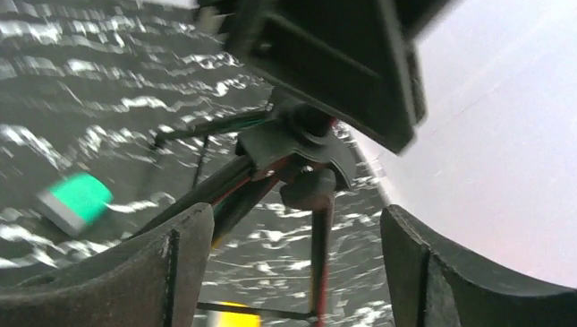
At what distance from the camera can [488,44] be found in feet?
1.80

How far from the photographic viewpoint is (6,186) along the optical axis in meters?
0.38

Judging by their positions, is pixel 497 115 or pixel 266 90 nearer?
pixel 497 115

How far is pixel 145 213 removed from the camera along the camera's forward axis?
43.0cm

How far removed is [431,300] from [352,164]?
0.426ft

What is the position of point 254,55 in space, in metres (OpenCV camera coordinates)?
(-0.013, -0.042, 0.151)

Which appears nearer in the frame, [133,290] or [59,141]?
[133,290]

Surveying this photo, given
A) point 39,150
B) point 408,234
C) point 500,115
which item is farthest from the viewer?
point 500,115

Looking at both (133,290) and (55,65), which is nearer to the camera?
(133,290)

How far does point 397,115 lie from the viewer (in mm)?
156

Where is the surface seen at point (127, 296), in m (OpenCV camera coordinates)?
(-0.034, 0.028, 0.084)

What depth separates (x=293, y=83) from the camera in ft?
0.52

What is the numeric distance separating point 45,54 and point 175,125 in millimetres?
167

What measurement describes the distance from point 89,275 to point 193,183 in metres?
0.41

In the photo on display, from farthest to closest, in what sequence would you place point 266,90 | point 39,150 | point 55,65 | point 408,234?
point 266,90 > point 55,65 > point 39,150 > point 408,234

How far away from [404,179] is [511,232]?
18.8 centimetres

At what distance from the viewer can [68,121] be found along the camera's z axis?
0.44 m

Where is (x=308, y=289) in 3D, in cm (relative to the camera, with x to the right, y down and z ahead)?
(2.5, 15.7, 48.1)

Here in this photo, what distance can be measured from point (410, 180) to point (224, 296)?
38.5cm

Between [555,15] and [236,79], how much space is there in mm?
463

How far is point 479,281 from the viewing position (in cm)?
6.9

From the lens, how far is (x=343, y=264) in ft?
1.75

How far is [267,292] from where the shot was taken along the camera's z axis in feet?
1.48
